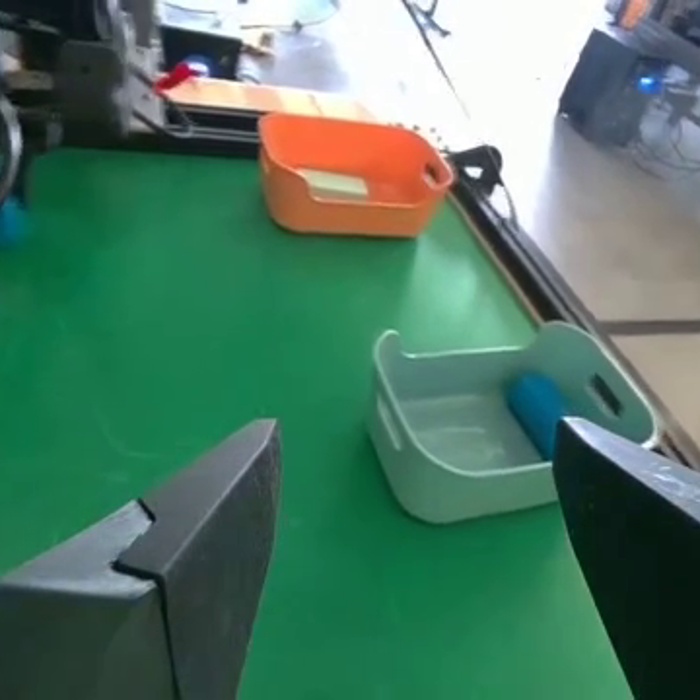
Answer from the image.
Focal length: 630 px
### I need the width of the orange bin. (Unit: centimeters) Reply in plain English.
Maybe 15.9 cm.

